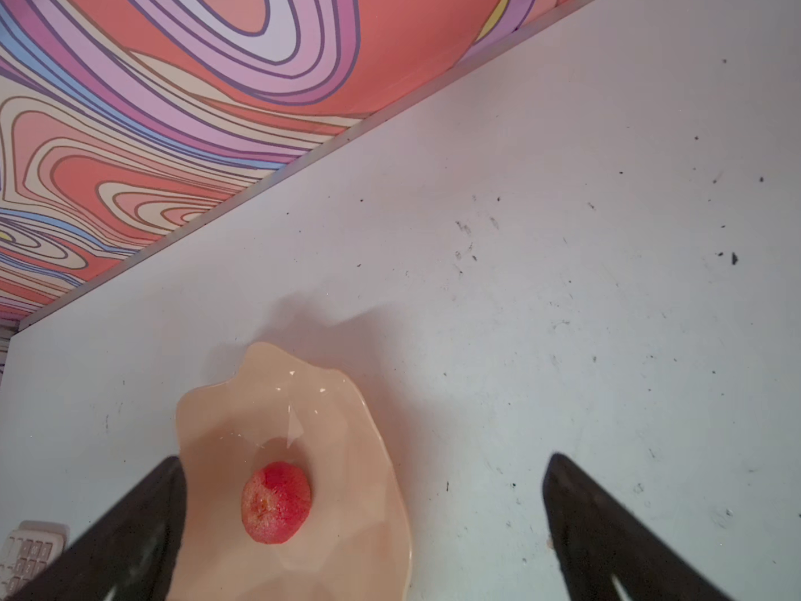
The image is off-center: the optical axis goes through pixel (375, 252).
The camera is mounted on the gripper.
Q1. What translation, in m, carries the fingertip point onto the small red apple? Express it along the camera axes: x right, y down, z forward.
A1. (-0.067, 0.129, 0.208)

